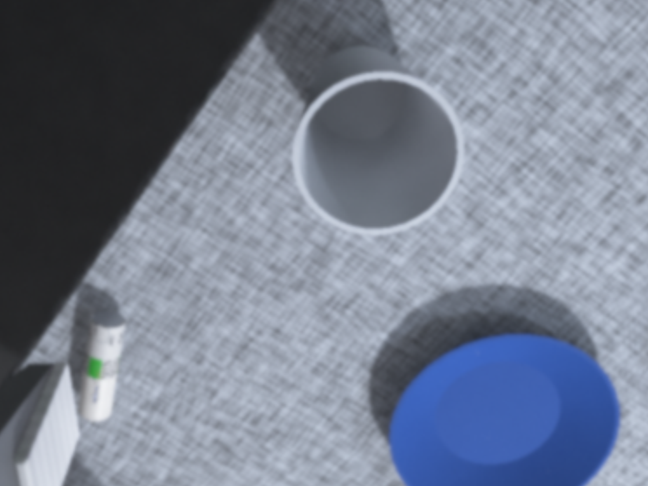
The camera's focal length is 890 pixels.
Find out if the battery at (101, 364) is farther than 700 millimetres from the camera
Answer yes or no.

no

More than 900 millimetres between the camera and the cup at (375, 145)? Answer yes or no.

no

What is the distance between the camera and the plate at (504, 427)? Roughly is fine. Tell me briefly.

I'd say 600 millimetres.

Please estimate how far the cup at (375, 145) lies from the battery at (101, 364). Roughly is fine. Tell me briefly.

Estimated: 214 millimetres.

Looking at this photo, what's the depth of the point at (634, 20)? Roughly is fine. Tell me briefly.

489 millimetres.

